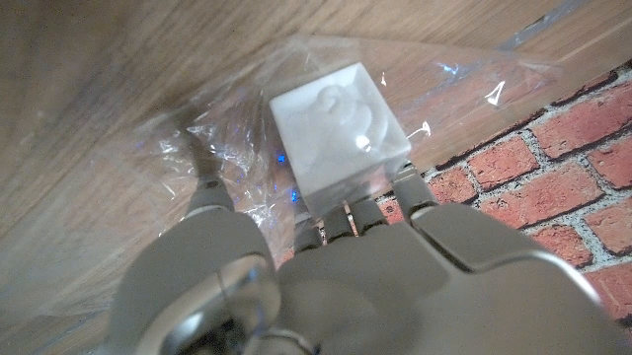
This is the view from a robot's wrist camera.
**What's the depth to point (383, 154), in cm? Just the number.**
8.3

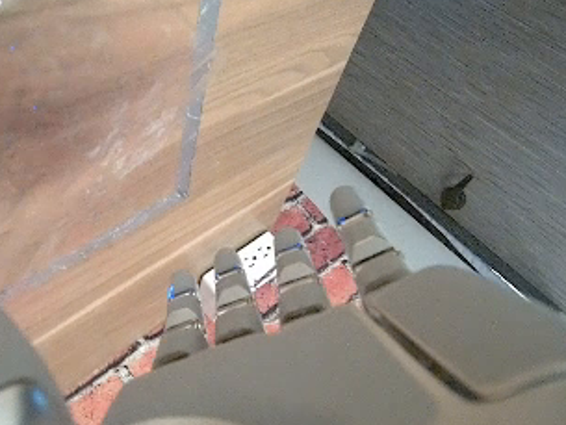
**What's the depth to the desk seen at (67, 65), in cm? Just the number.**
21.0

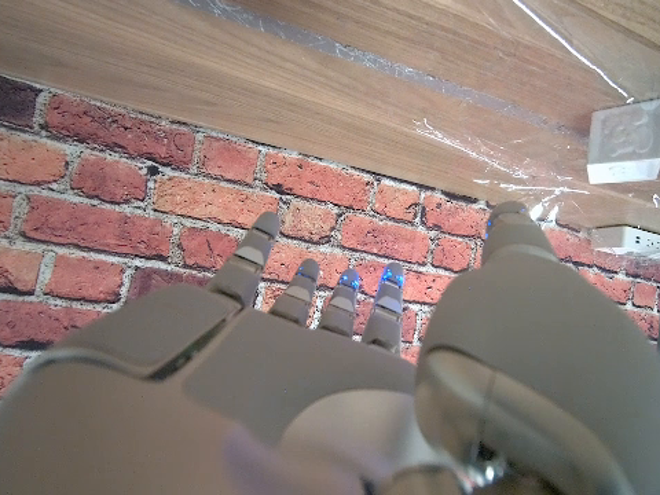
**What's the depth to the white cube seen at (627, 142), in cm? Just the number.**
26.0

